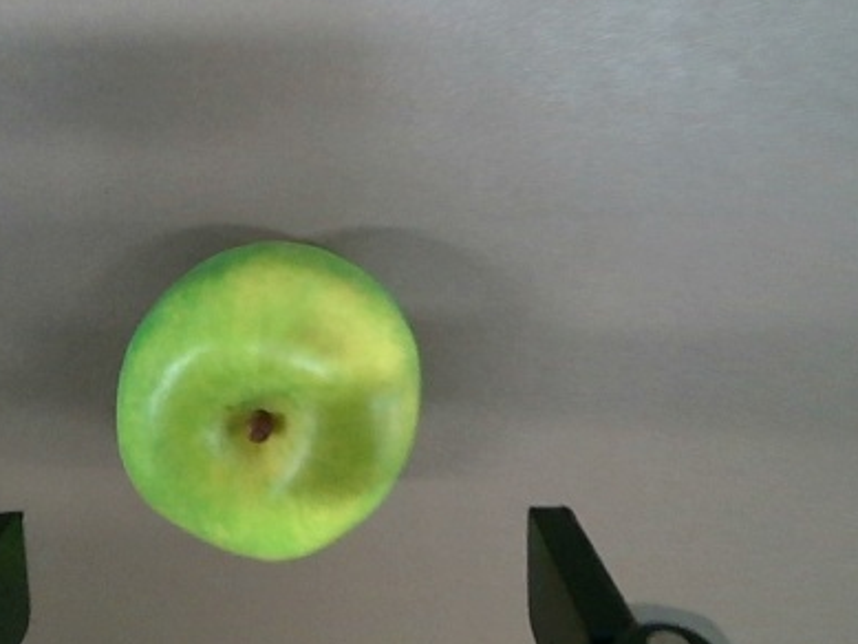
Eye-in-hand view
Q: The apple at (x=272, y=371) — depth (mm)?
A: 201 mm
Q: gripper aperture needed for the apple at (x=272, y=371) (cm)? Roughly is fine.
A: 7 cm
